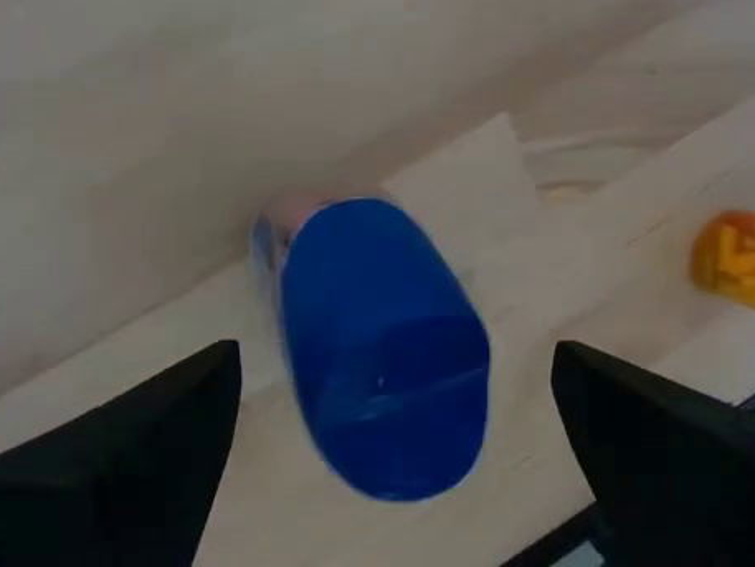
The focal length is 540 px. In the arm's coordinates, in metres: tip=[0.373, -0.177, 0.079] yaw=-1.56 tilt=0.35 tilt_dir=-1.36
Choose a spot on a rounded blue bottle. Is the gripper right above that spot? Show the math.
Rounded blue bottle: at (375, 344)
Going straight down, the gripper lands at: (403, 368)
Gap right in the picture ≈ -0.007 m
Gap up in the picture ≈ 0.007 m
Picture right, in the arm's axes = (cos(yaw), sin(yaw)) = (cos(-1.56), sin(-1.56)) = (0.011, -1.000)
Picture up, in the arm's axes = (-sin(yaw), cos(yaw)) = (1.000, 0.011)
Move = gap right × picture right + gap up × picture up = -0.007 × (0.011, -1.000) + 0.007 × (1.000, 0.011) = (0.007, 0.007) m
Target = tip + move = (0.373, -0.177) + (0.007, 0.007) = (0.380, -0.170) m
Length of the move = √(0.007² + 0.007²) = 0.010 m
Lined up (within 0.02 m)? 0.010 < 0.02, so yes
